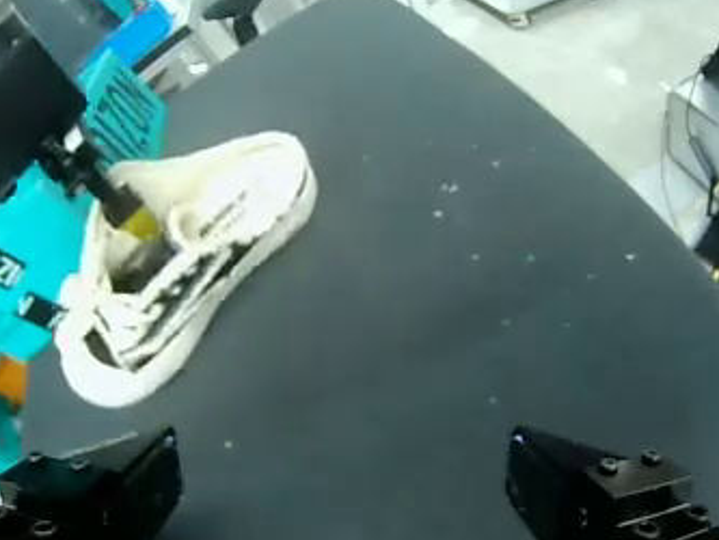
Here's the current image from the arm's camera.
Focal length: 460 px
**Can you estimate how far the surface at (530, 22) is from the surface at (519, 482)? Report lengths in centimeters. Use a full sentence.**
The surface at (530, 22) lies at a distance from the surface at (519, 482) of about 196.0 centimetres.

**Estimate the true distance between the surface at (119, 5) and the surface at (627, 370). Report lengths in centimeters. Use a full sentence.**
The surface at (119, 5) and the surface at (627, 370) are 206.3 centimetres apart.

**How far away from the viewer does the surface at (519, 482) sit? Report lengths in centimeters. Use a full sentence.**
The distance from the camera to the surface at (519, 482) is 9.6 centimetres.

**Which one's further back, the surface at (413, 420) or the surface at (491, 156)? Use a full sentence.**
From the camera's viewpoint, the farther of the surface at (413, 420) and the surface at (491, 156) is the surface at (491, 156).

